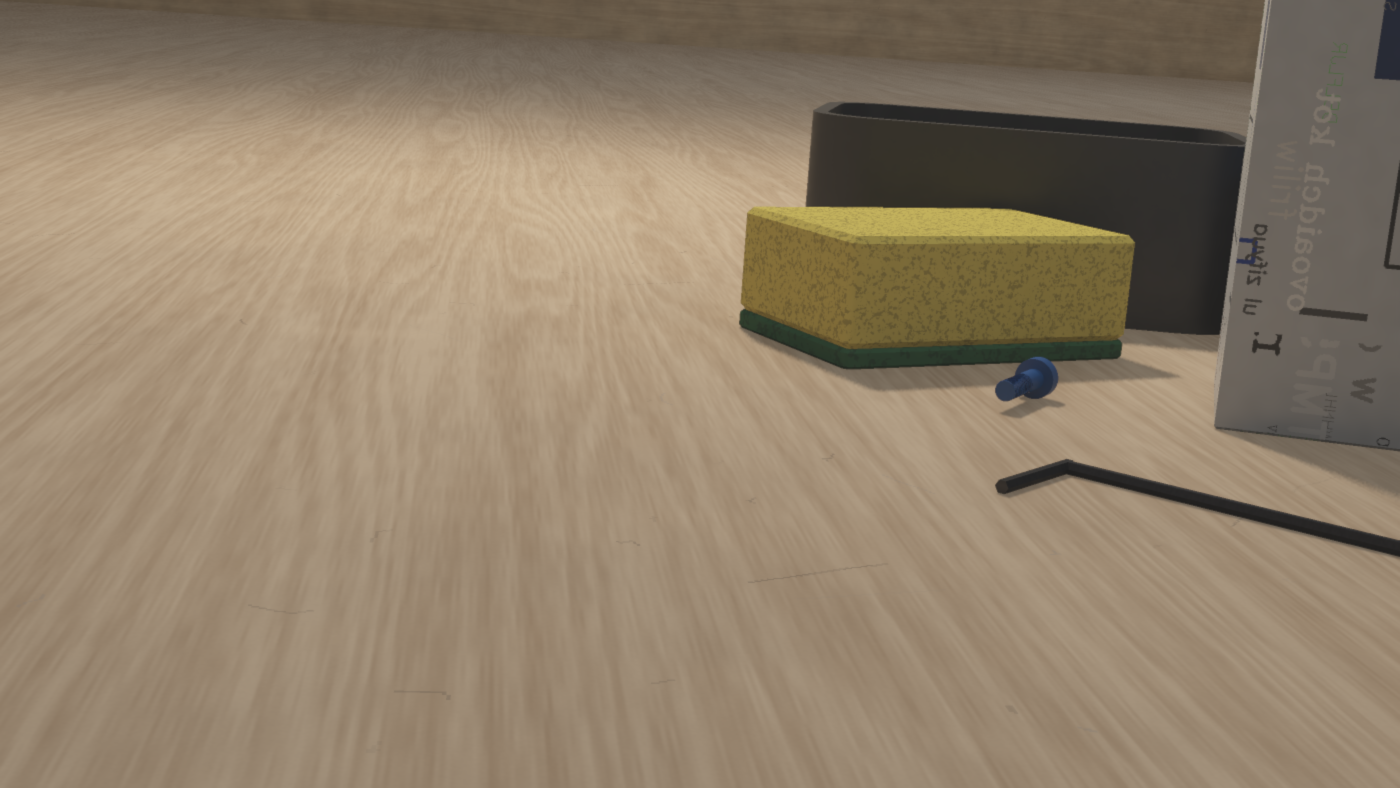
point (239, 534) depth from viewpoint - 0.328 meters
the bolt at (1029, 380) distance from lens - 0.482 meters
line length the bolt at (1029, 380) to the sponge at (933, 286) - 0.053 meters
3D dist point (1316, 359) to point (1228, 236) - 0.160 meters
